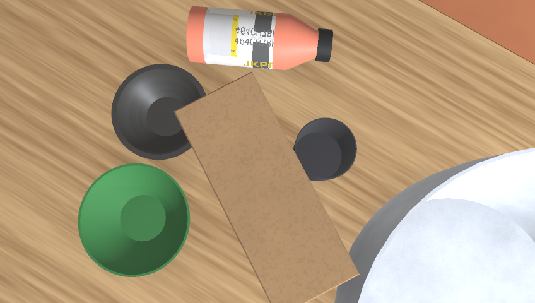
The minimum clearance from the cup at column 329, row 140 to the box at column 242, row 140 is 0.4 in.
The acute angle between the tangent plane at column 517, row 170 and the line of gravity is 8°.
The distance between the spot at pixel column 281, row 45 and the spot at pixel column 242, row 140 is 6.4 in.
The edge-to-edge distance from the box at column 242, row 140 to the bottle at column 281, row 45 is 1.9 in.
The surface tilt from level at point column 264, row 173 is 0°.
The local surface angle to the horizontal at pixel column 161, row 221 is 1°.
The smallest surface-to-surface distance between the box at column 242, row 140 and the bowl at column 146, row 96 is 0.4 in.
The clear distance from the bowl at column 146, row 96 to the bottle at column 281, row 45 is 0.4 in.
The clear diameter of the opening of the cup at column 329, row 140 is 1.9 in.
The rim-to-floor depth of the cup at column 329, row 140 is 2.5 in.
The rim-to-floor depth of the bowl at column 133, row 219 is 1.0 in.
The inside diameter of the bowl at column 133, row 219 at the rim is 3.8 in.
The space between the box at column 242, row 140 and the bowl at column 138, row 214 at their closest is 1.6 in.
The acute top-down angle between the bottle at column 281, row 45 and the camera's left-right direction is 5°.
